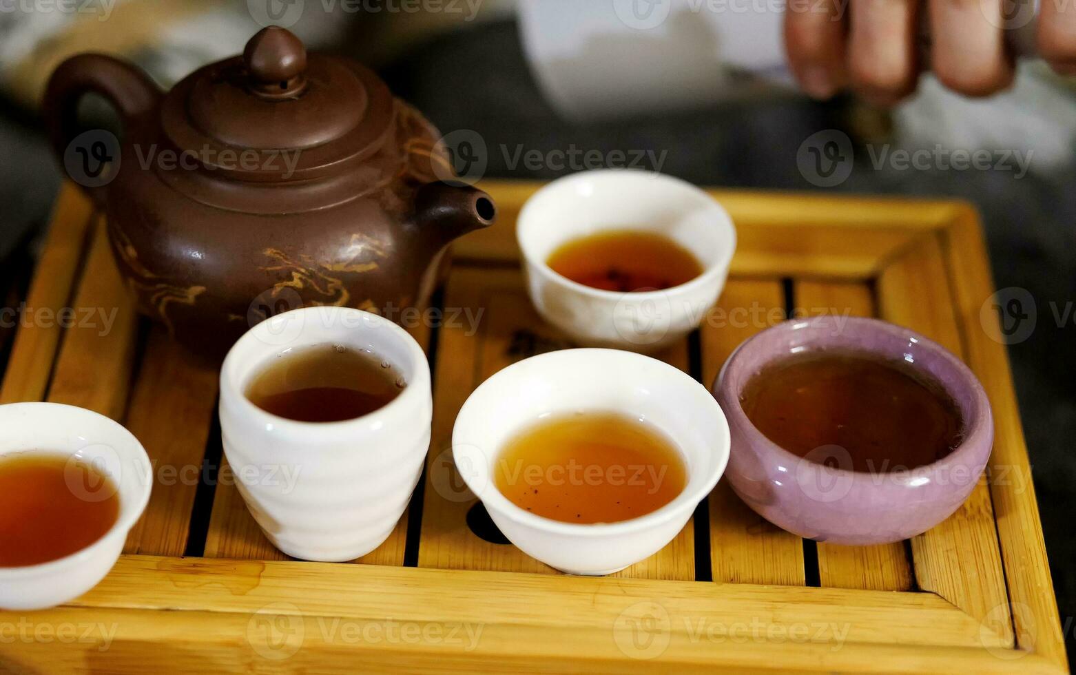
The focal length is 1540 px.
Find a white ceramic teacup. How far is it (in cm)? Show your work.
Location: (594, 394)
Edge pixels: (452, 448), (727, 445)
Size in pixels = √((727 - 452)² + (448 - 445)²) = 275 px
Actual size ≈ 7.2 cm
Distance = focal length × actual size / size in pixels = 1540 × 7.2 / 275 = 40.3 cm
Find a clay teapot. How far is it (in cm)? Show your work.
Location: (264, 189)
Edge pixels: (54, 147), (490, 224)
Size in pixels = √((490 - 54)² + (224 - 147)²) = 443 px
Actual size ≈ 11.9 cm
Distance = focal length × actual size / size in pixels = 1540 × 11.9 / 443 = 41.4 cm
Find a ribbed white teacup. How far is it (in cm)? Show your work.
Location: (326, 458)
Edge pixels: (322, 307), (328, 561)
Size in pixels = √((328 - 322)² + (561 - 307)²) = 254 px
Actual size ≈ 6.3 cm
Distance = focal length × actual size / size in pixels = 1540 × 6.3 / 254 = 38.2 cm
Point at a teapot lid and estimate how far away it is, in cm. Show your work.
Location: (277, 112)
Edge pixels: (162, 114), (392, 110)
Size in pixels = √((392 - 162)² + (114 - 110)²) = 230 px
Actual size ≈ 6.1 cm
Distance = focal length × actual size / size in pixels = 1540 × 6.1 / 230 = 40.8 cm
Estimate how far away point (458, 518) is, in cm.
41.5
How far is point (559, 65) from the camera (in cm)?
55.2
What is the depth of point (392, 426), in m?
0.374
